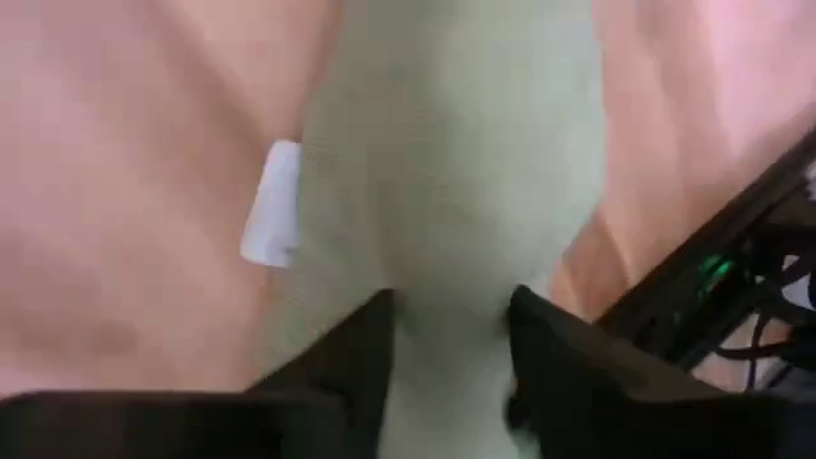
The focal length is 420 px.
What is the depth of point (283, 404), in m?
0.035
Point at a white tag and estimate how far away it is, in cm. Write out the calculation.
Location: (270, 205)
Endpoints: (263, 264), (296, 143)
Apparent size = sqrt((296 - 263)^2 + (264 - 143)^2) = 125 px
Actual size: about 4.9 cm
Distance from the camera = focal length * actual size / apparent size = 420 * 4.9 / 125 = 16.5 cm
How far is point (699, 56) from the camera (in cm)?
22.2
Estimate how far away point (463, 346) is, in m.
0.129
